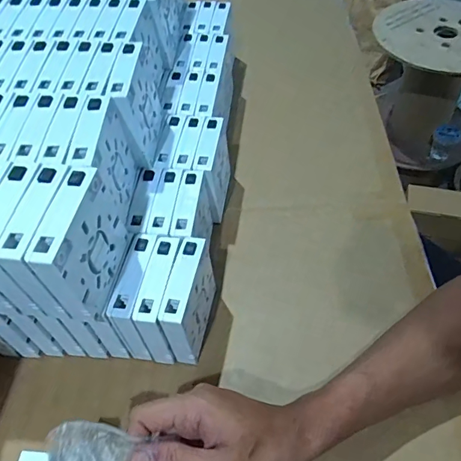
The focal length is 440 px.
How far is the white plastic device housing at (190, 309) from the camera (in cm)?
40.1
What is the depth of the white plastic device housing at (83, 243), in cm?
33.3
